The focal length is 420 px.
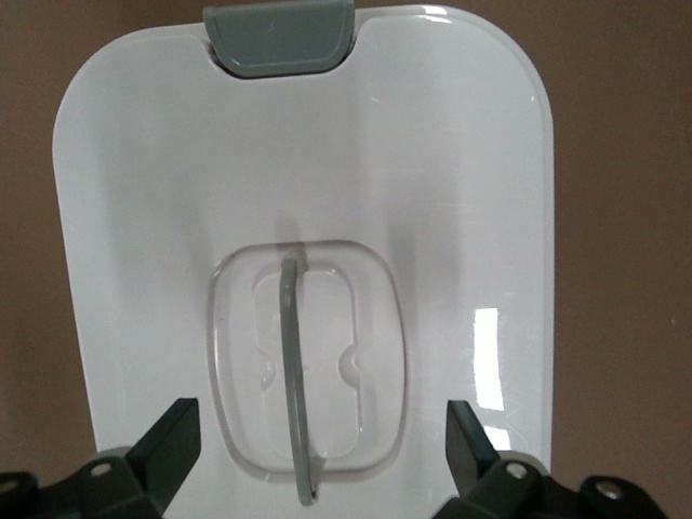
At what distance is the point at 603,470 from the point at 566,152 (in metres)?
0.28

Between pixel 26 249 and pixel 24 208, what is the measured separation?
0.04 meters

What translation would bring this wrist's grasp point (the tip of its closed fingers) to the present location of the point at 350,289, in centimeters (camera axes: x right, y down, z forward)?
(1.1, -5.1, 2.7)

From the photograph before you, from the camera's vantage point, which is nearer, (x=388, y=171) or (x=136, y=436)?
(x=388, y=171)

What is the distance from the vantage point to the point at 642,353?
0.35m

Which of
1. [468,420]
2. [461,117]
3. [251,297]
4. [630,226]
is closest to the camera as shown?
[468,420]

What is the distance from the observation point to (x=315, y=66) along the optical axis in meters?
0.17

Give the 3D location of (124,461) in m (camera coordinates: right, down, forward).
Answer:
(-0.059, 0.051, 0.108)

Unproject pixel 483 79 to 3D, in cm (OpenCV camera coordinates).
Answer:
(5.6, -7.7, 17.4)

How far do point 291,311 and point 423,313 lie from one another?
2.40 inches

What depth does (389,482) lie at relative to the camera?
0.698ft

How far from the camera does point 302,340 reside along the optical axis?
0.20 m

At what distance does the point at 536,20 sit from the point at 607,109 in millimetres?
87

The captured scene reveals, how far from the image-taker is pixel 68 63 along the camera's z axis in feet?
1.08

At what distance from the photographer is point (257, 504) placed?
22.2 cm

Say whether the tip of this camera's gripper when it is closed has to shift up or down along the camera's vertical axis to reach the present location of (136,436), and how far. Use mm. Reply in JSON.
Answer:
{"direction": "down", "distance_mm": 27}

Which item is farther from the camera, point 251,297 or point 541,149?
point 251,297

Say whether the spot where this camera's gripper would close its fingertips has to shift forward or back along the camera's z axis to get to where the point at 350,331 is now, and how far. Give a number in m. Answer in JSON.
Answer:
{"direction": "forward", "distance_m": 0.031}

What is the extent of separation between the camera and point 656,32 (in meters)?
0.31

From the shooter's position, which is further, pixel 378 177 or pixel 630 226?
pixel 630 226

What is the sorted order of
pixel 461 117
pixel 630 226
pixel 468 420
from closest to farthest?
pixel 468 420, pixel 461 117, pixel 630 226

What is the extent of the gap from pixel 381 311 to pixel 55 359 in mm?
335

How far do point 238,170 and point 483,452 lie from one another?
14.6 centimetres

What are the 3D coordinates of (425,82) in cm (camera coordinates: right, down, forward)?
(3.2, -7.6, 17.4)

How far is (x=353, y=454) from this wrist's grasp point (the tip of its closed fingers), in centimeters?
5.9

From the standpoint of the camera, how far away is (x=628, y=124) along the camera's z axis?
1.049 feet

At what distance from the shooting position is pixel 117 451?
201 millimetres
